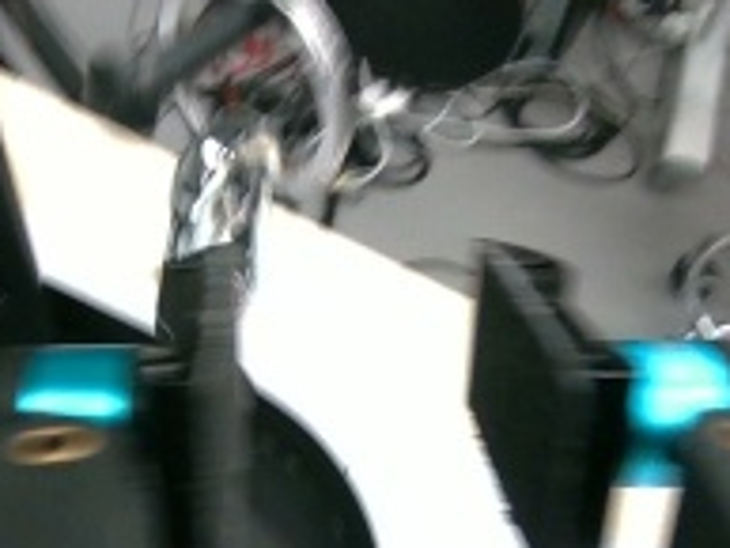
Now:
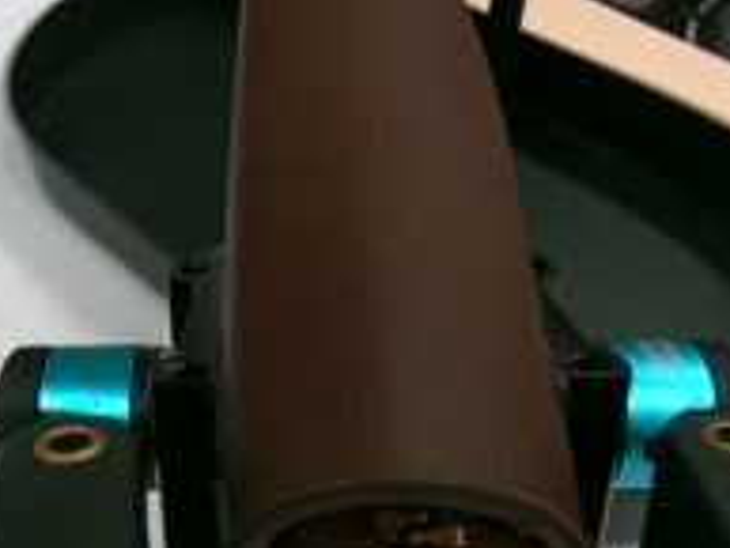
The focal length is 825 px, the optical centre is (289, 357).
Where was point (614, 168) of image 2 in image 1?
hidden
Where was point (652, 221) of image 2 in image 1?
hidden
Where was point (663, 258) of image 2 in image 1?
hidden
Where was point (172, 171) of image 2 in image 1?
out of view
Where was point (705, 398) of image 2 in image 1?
on the gripper
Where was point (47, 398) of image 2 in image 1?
on the gripper
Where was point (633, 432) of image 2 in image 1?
on the gripper
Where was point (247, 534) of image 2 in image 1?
on the gripper
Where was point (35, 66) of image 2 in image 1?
out of view
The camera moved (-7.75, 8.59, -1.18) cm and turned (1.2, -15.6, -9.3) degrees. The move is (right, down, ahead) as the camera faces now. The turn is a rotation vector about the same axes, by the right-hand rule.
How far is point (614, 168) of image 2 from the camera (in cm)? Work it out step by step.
In image 1: hidden, so can't triangulate
Estimated depth ~ 27.2 cm
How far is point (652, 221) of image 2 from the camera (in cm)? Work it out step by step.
In image 1: hidden, so can't triangulate
Estimated depth ~ 25.8 cm
